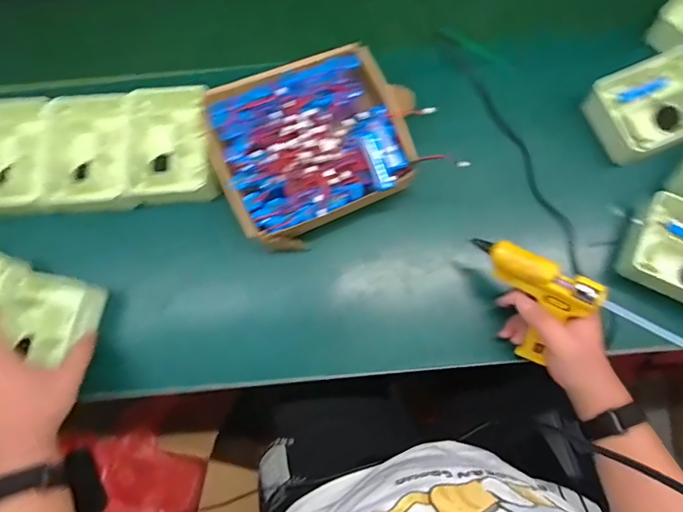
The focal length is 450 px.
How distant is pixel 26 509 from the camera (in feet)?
1.41

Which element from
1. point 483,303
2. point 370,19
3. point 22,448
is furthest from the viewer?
point 370,19

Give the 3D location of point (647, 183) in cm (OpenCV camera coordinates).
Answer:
(40.7, -9.6, 56.4)

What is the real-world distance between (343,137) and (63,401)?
427mm

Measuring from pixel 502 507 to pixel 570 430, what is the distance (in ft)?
0.46

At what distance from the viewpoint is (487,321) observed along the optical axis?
590mm

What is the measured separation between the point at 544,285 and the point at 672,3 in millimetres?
505

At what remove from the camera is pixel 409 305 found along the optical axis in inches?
24.11

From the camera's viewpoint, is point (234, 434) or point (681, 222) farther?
point (234, 434)

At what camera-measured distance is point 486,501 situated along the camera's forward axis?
39.8 cm

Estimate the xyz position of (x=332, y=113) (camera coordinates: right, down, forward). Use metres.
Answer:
(-0.010, -0.170, 0.539)

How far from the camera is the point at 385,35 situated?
2.436ft

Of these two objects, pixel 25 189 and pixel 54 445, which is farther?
pixel 25 189

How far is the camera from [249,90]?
0.57 m

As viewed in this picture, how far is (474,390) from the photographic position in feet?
1.99

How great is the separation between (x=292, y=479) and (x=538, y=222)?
47.5cm

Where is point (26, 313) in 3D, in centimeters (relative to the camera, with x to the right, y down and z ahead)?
(-38.1, 7.0, 58.1)

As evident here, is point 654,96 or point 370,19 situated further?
point 370,19

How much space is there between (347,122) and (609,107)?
343mm

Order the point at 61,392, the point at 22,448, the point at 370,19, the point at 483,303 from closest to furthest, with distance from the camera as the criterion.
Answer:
the point at 22,448 < the point at 61,392 < the point at 483,303 < the point at 370,19

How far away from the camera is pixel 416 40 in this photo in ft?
2.37

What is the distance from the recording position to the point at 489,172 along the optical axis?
0.58m

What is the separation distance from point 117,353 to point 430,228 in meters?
0.44
